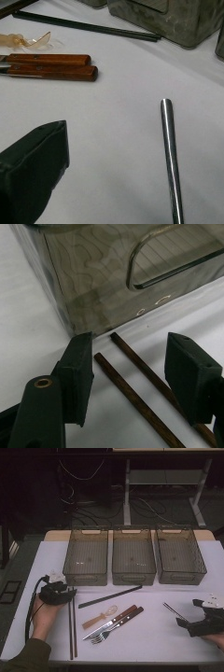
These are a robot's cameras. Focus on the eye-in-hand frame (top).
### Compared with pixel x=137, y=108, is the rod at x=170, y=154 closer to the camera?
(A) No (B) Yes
B

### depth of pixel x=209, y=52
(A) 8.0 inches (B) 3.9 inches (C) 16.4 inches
A

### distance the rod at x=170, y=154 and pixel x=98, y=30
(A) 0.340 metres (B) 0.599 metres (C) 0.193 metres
C

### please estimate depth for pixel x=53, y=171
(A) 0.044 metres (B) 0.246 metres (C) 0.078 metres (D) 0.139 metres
C

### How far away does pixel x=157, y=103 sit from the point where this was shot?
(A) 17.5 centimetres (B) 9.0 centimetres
A

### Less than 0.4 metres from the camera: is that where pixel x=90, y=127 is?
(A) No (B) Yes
B

